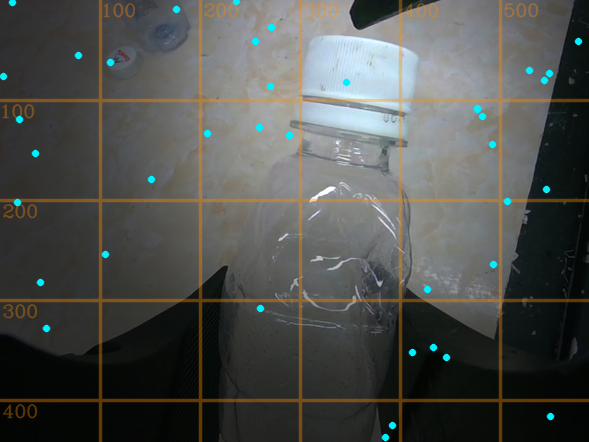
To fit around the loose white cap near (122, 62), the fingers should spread 3.3 cm.
